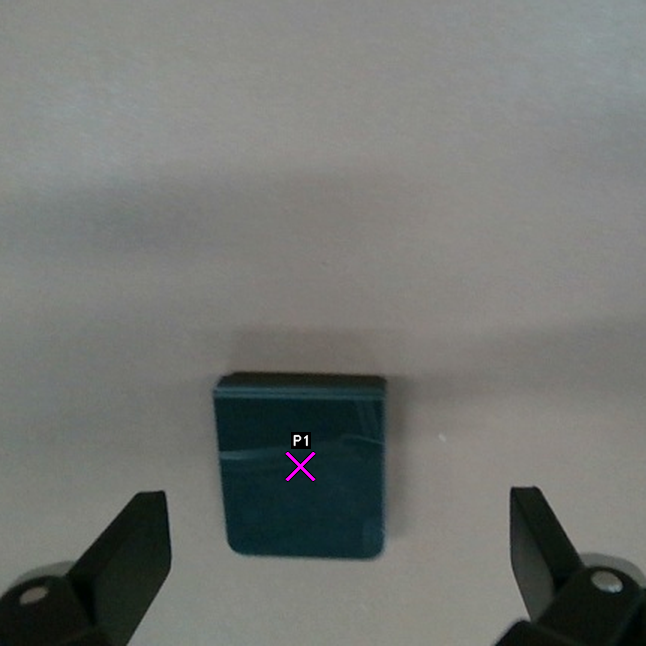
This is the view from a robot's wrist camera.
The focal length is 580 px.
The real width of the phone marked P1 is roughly 0.068 metres.
